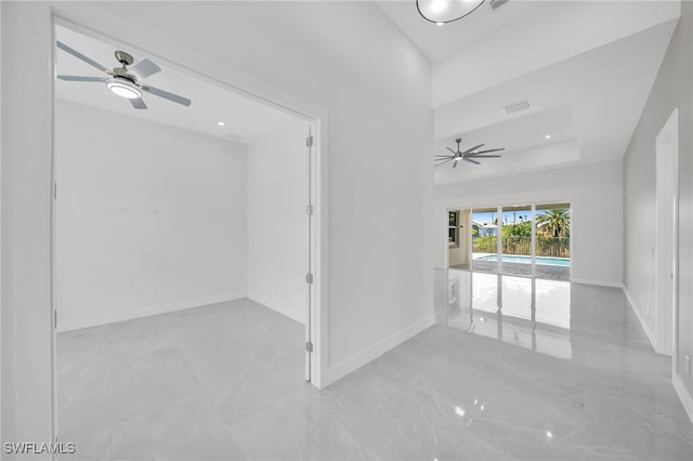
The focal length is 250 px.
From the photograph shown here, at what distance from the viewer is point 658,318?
8.96 ft

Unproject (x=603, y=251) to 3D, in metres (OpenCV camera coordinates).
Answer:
(5.97, 0.49, 5.92)

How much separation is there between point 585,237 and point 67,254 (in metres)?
9.97

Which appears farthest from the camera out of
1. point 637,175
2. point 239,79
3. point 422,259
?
point 637,175

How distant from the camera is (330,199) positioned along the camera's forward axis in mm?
2201

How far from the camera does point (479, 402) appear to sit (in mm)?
1940

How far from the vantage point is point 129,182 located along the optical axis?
392cm

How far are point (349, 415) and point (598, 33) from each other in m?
3.77

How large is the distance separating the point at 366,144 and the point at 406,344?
7.38 ft

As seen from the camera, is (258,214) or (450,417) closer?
(450,417)

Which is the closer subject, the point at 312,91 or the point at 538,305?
the point at 312,91

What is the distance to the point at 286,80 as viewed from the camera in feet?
6.30

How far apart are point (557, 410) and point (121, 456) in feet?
9.44

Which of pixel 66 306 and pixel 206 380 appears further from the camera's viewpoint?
pixel 66 306

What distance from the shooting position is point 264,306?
4504mm

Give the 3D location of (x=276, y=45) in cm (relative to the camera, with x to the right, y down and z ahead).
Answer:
(-51, -135, 186)

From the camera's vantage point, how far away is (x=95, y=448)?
5.12 ft

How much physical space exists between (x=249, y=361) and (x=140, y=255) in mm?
2853

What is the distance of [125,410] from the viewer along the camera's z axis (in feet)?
6.17

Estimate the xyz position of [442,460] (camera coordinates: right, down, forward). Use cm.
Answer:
(55, 131, 145)

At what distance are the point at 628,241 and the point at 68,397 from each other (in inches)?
325

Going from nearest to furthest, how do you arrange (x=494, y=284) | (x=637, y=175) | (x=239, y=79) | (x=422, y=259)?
(x=239, y=79)
(x=422, y=259)
(x=637, y=175)
(x=494, y=284)

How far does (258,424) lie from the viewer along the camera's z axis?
68.6 inches
